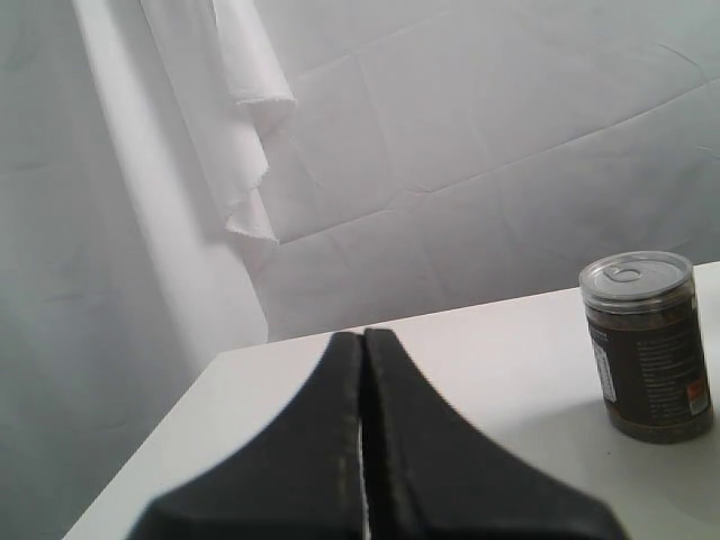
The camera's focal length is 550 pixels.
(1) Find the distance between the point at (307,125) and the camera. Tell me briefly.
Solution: 73.9 centimetres from the camera.
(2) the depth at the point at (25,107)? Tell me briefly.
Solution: Approximately 75.6 centimetres.
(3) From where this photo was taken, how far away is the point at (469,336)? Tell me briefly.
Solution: About 50.6 centimetres.
